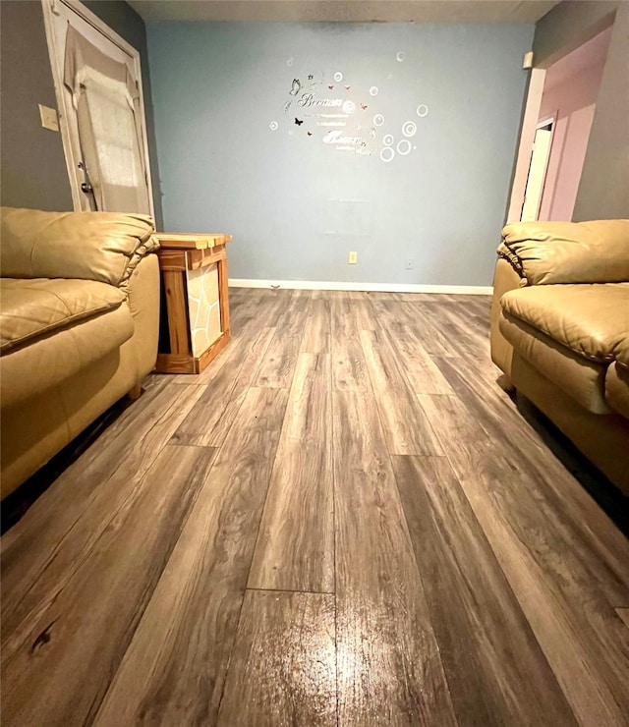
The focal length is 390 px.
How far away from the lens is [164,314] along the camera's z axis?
1724 mm

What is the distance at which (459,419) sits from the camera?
1449mm

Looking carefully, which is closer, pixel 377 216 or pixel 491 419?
pixel 491 419

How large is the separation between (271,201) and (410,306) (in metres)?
1.62

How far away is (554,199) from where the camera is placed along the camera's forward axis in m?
4.73

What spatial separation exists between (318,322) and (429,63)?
2.44m

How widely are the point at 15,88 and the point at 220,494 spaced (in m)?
2.41

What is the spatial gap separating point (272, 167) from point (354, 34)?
3.91 ft

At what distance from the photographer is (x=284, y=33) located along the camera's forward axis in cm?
315

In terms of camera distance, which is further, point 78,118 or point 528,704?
point 78,118

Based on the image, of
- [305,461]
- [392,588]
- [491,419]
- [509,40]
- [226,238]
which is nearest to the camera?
[392,588]

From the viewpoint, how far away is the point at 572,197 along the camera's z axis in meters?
4.38

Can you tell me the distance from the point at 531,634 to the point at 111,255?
4.82 ft

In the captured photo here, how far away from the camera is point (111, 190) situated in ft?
9.38

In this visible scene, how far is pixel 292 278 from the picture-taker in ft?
12.4

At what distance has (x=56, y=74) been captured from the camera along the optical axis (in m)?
2.29

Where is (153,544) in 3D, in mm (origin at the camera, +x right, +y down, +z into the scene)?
(-363, 409, 869)

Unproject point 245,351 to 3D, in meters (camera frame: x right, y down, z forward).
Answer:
(-0.38, -0.07, 2.10)

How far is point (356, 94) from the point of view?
3.25 meters

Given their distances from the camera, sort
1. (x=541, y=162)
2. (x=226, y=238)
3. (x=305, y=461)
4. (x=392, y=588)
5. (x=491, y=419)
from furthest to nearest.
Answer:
(x=541, y=162), (x=226, y=238), (x=491, y=419), (x=305, y=461), (x=392, y=588)

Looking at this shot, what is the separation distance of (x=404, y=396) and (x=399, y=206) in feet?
8.26

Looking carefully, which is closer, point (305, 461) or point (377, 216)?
point (305, 461)

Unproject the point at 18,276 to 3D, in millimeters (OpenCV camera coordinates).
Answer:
(-995, -292, 1293)
